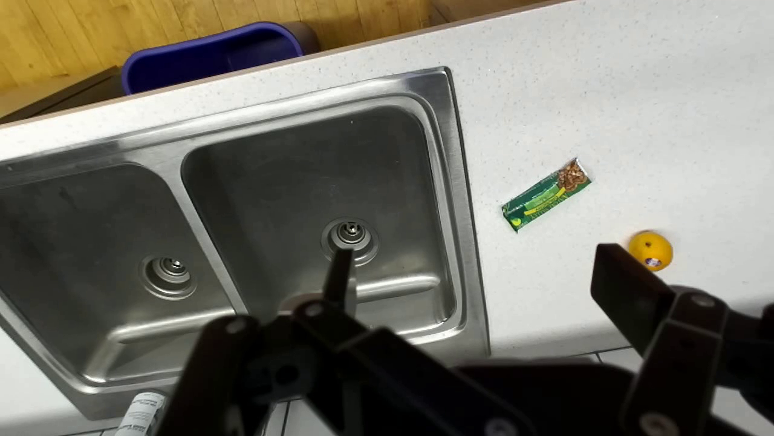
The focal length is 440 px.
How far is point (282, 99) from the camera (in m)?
0.579
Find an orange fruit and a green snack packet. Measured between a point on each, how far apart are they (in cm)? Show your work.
Orange fruit: pixel (651, 251), depth ≈ 68.8 cm
Green snack packet: pixel (547, 195), depth ≈ 65.8 cm
Offset in the image plane ≈ 19.3 cm
Depth offset = 68.8 - 65.8 = 3.0 cm
Straight-line distance = sqrt(offset in the image plane^2 + depth offset^2) = sqrt(19.3^2 + 3.0^2) = 19.5 cm
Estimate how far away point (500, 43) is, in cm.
54.7
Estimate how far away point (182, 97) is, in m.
0.577
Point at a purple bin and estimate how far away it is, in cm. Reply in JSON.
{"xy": [241, 57], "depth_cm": 91.4}
